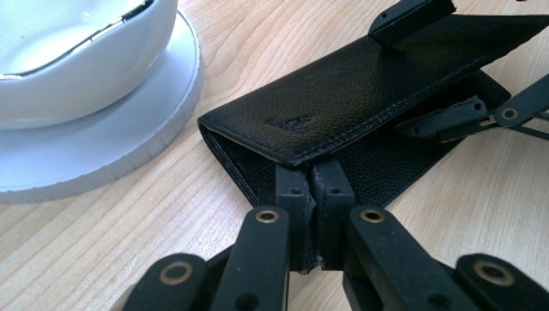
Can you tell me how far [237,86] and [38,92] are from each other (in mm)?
109

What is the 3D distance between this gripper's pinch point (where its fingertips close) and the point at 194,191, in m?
0.064

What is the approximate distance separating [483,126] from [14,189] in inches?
9.05

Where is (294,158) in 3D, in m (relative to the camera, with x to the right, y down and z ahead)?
(0.006, 0.001, 0.091)

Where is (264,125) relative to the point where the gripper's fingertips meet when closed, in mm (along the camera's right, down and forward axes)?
(-14, -20, 4)

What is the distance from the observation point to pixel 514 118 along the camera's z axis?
0.397ft

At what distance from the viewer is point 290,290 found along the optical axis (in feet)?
0.429

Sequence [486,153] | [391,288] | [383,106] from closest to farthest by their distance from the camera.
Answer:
[391,288]
[383,106]
[486,153]

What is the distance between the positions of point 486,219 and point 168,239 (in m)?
0.172

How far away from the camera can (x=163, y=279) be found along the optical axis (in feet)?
0.180

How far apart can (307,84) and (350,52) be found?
4.8 centimetres

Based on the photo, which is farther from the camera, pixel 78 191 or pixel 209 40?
pixel 209 40

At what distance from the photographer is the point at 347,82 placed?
0.464ft

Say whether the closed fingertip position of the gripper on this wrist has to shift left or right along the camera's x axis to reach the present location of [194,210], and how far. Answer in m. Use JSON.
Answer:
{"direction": "left", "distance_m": 0.051}

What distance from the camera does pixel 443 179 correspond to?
0.167 metres

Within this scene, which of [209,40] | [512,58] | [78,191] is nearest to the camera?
[78,191]

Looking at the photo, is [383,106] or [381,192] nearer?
[383,106]

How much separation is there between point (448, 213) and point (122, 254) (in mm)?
172

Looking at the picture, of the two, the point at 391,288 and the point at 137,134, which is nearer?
the point at 391,288

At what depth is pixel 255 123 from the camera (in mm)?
121

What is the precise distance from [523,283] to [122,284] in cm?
14.1

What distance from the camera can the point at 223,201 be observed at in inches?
5.83

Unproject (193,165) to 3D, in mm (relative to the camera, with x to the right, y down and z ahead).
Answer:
(-45, 5, 156)

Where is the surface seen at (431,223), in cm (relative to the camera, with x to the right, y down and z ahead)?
(8.6, 3.7, 15.3)

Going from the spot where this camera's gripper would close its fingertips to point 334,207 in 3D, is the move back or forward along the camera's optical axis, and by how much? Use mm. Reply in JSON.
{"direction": "back", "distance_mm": 37}

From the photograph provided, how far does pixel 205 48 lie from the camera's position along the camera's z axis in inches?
7.90

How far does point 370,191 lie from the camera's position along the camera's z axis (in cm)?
14.8
